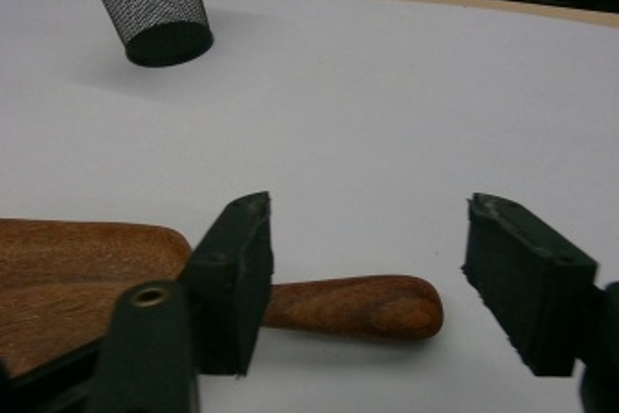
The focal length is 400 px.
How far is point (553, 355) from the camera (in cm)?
7.5
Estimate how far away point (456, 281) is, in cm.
20.3
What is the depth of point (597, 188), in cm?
24.4
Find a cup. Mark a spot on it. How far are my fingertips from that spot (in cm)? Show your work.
Where the fingertips would meet: pixel (366, 228), depth ≈ 11.2 cm
Cup: pixel (153, 6), depth ≈ 32.6 cm
Ahead = object depth - fingertip depth = 32.6 - 11.2 = 21.4 cm
Right of the fingertips ≈ -15.8 cm
Down from the fingertips ≈ -16.7 cm
Total distance = sqrt(ahead^2 + right^2 + down^2) = sqrt(21.4^2 + (-15.8)^2 + (-16.7)^2) = 31.4 cm
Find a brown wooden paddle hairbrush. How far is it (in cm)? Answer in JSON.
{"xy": [39, 274], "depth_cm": 16.0}
